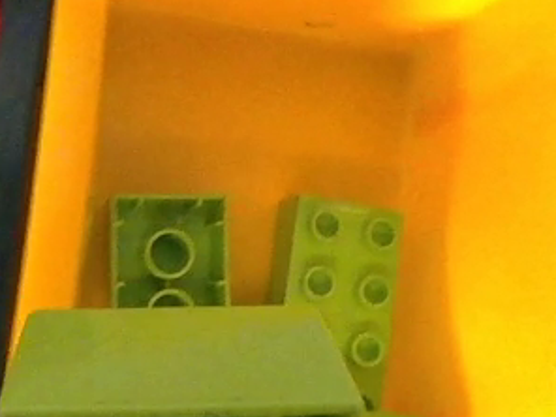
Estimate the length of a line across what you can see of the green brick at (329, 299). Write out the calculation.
Real span ≈ 3.3 cm
Opposite edges: (272, 293), (392, 307)
Apparent span = √((392 − 272)² + (307 − 293)²) = 121 px
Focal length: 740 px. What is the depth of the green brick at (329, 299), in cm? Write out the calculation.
Depth = focal length × real span / apparent span = 740 × 3.3 / 121 = 20.2 cm
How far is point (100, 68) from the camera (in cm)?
14.5
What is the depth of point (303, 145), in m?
0.228
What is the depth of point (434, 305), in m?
0.202
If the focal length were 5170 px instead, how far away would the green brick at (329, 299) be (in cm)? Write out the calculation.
Depth = focal length × real span / apparent span = 5170 × 3.3 / 121 = 141.0 cm
